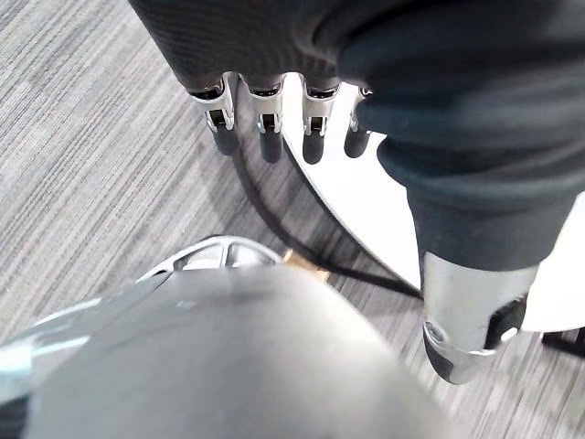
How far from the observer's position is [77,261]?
1.517 feet

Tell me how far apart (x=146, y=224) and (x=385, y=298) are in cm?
49.9

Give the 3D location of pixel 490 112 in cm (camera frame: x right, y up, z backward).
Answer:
(4.7, 2.8, -6.8)

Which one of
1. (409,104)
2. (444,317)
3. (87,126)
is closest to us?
(409,104)

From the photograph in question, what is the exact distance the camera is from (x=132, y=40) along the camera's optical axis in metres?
0.51

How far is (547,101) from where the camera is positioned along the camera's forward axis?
0.204 feet

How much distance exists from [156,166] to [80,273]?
8.58 inches

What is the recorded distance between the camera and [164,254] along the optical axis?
0.49 m

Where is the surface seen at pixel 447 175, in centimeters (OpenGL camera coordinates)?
(3.6, 1.3, -6.8)

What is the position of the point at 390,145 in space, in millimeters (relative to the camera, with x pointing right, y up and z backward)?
(26, 23, -78)

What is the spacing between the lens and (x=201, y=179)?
0.52 meters

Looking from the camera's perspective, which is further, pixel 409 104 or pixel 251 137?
pixel 251 137

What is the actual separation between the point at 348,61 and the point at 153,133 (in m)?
0.53

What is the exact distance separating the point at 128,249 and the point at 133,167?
144 mm

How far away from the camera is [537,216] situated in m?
0.08

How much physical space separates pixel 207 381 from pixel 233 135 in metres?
0.14

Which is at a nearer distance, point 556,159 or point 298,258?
point 556,159

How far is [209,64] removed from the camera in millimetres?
86

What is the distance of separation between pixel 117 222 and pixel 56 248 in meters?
0.10

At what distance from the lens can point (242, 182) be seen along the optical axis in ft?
1.76

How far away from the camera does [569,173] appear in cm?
7.3

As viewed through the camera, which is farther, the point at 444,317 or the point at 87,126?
the point at 87,126

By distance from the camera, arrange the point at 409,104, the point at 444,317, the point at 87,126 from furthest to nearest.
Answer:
the point at 87,126
the point at 444,317
the point at 409,104
